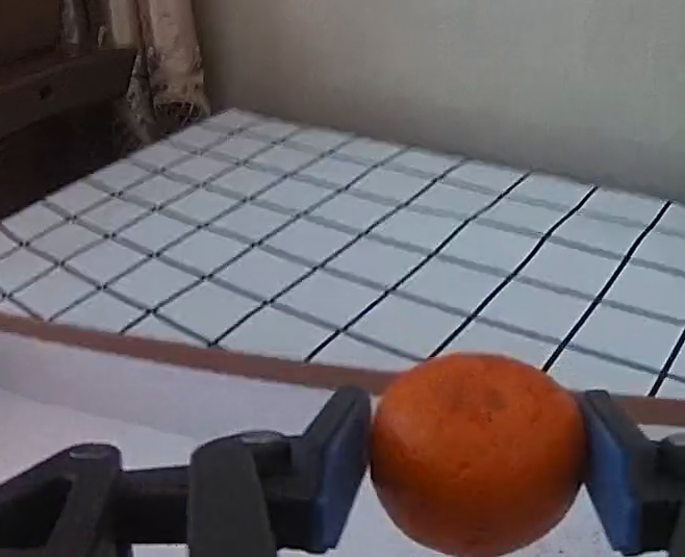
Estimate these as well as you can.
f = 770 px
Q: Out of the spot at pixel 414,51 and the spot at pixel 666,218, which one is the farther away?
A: The spot at pixel 414,51.
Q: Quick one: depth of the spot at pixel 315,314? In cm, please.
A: About 38.1 cm.
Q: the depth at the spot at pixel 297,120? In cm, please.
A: About 65.8 cm.
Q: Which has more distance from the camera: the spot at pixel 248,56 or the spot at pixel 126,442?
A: The spot at pixel 248,56.
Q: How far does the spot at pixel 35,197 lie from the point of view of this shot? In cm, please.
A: About 62.7 cm.
